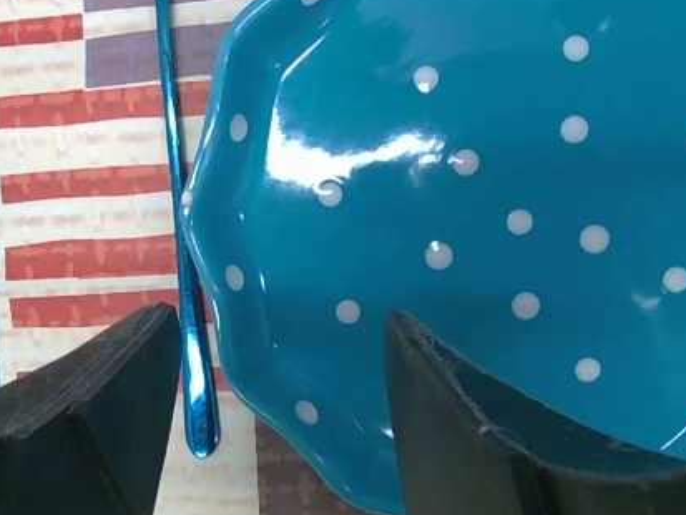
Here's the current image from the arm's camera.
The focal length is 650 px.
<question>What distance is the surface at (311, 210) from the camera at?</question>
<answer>About 20.1 cm</answer>
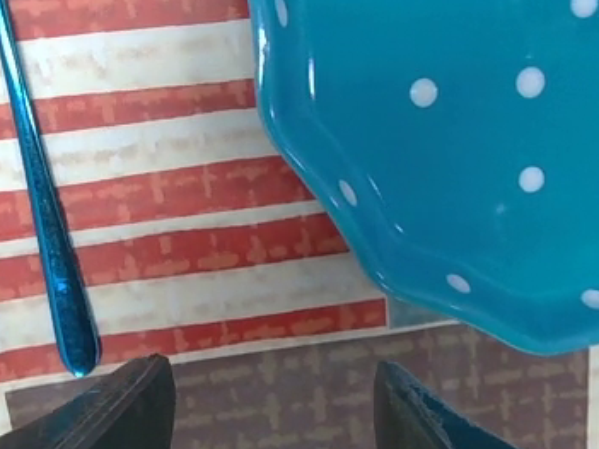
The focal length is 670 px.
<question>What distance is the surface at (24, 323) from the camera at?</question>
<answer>About 18.8 cm</answer>
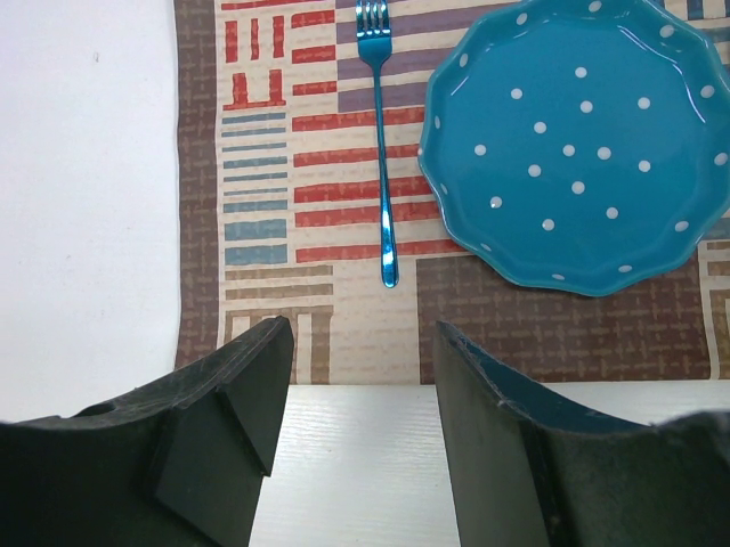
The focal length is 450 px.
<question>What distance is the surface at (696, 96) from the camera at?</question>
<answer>About 28.2 cm</answer>
